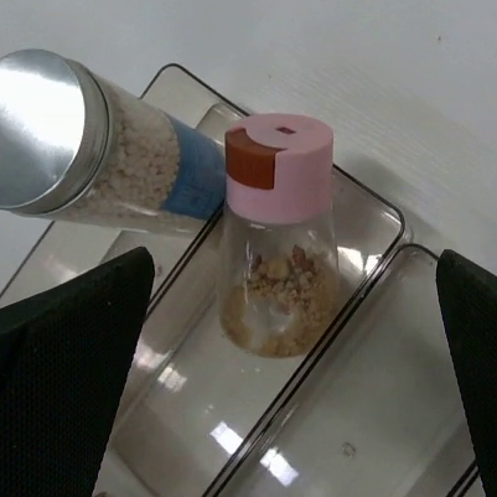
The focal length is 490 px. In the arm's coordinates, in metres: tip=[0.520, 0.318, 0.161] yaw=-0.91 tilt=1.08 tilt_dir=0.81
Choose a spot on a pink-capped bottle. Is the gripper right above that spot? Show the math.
Pink-capped bottle: pixel (275, 224)
Going straight down, the gripper lands at: (365, 272)
Gap right in the image: about -0.024 m
Gap up in the image: about 0.017 m
Image right, in the arm's axes = (cos(yaw), sin(yaw)) = (cos(-0.91), sin(-0.91)) = (0.614, -0.790)
Image up, in the arm's axes = (-sin(yaw), cos(yaw)) = (0.790, 0.614)
Move = gap right * image right + gap up * image up = -0.024 * (0.614, -0.790) + 0.017 * (0.790, 0.614) = (-0.001, 0.029) m
Target = tip + move = (0.520, 0.318) + (-0.001, 0.029) = (0.519, 0.347) m
Length of the move = sqrt((-0.001)^2 + 0.029^2) = 0.029 m
Lined up (within 0.02 m)? 0.029 >= 0.02, so no
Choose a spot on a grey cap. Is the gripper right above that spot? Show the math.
Grey cap: pixel (66, 150)
Going straight down, the gripper lands at: (365, 272)
Gap right in the image: about -0.073 m
Gap up in the image: about 0.034 m
Image right, in the arm's axes = (cos(yaw), sin(yaw)) = (cos(-0.91), sin(-0.91)) = (0.614, -0.790)
Image up, in the arm's axes = (-sin(yaw), cos(yaw)) = (0.790, 0.614)
Move = gap right * image right + gap up * image up = -0.073 * (0.614, -0.790) + 0.034 * (0.790, 0.614) = (-0.018, 0.079) m
Target = tip + move = (0.520, 0.318) + (-0.018, 0.079) = (0.502, 0.397) m
Length of the move = sqrt((-0.018)^2 + 0.079^2) = 0.081 m
Lined up (within 0.02 m)? 0.081 >= 0.02, so no
